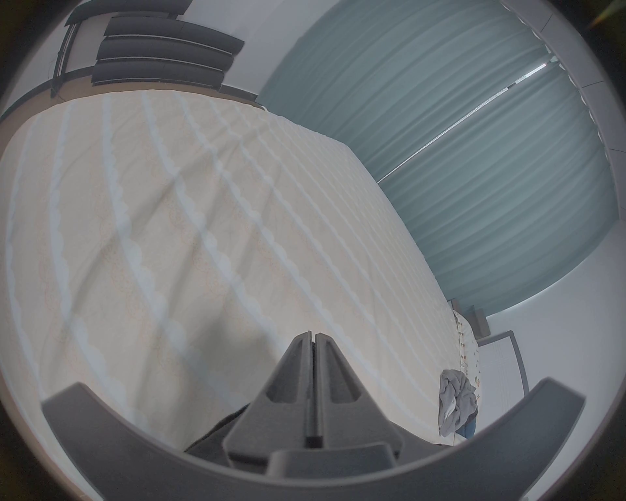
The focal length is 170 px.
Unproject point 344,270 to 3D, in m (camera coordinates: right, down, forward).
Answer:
(0.060, 0.036, 0.312)

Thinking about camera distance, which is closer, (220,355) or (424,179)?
(220,355)

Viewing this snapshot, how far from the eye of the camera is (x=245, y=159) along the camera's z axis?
0.273m

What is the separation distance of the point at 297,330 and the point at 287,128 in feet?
1.923

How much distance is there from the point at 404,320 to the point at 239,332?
413mm

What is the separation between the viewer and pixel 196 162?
0.650 ft

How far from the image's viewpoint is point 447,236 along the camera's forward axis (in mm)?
1126

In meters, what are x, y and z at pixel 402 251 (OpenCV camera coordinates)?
(0.376, 0.002, 0.656)

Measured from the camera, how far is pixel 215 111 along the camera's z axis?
27.9 cm

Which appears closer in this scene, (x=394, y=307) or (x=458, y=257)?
(x=394, y=307)

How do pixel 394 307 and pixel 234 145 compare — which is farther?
pixel 394 307

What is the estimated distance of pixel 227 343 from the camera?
13.8cm

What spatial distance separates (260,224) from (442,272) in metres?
1.595

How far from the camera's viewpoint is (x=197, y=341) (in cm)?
12.1

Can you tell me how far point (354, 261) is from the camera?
1.153 ft

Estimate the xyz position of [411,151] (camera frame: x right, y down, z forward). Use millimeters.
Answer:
(746, -742, 1038)

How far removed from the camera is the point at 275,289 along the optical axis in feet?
0.658

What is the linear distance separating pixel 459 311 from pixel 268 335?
1824 mm

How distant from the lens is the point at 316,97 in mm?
1213

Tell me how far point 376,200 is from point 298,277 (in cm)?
68.4

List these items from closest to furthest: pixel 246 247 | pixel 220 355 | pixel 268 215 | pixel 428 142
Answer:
pixel 220 355
pixel 246 247
pixel 268 215
pixel 428 142

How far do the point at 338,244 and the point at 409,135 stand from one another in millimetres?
1260

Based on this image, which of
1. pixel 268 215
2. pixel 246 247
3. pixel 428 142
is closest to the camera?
pixel 246 247
